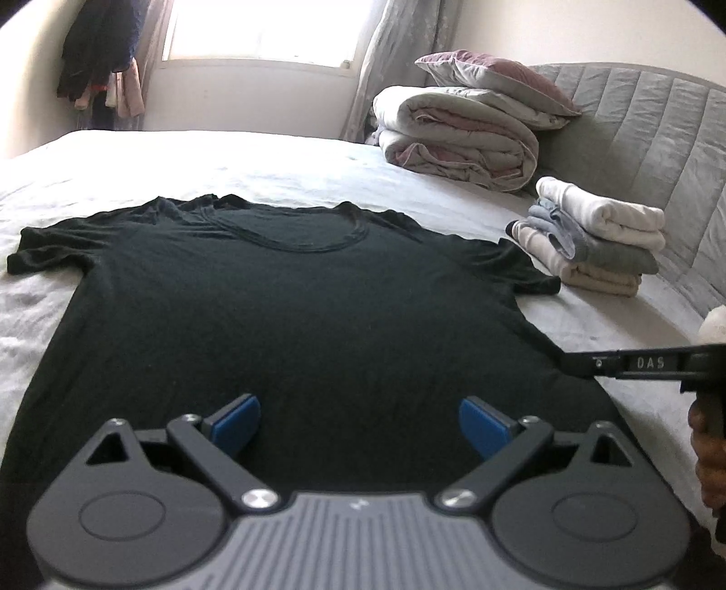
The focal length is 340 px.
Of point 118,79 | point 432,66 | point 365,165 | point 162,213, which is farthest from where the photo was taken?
point 118,79

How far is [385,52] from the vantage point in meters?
1.695

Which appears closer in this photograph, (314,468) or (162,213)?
(314,468)

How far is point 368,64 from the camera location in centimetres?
172.2

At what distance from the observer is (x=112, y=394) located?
0.129 m

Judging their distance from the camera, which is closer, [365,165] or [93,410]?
[93,410]

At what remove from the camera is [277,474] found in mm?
122

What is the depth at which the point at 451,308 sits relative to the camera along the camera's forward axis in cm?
26.3

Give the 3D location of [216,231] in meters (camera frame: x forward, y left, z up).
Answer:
(0.293, 0.133, 0.083)

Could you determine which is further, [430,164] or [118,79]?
[118,79]

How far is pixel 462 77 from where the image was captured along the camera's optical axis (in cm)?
93.6

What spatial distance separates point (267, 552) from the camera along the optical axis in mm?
46

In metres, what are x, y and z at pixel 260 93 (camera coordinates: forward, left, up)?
(1.849, 0.654, 1.531)

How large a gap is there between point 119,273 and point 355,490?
0.225 meters

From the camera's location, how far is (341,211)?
417 millimetres

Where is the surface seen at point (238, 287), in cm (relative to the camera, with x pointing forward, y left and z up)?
(23.0, 8.5, 2.4)

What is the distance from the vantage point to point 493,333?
24.3cm

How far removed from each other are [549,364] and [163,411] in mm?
245

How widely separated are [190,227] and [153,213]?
0.210ft

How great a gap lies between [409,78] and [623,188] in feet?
5.871

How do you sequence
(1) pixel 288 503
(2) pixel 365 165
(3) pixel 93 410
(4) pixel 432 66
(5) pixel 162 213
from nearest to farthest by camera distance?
(1) pixel 288 503, (3) pixel 93 410, (5) pixel 162 213, (2) pixel 365 165, (4) pixel 432 66

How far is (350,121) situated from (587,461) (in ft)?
7.630

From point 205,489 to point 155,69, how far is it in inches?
104.72
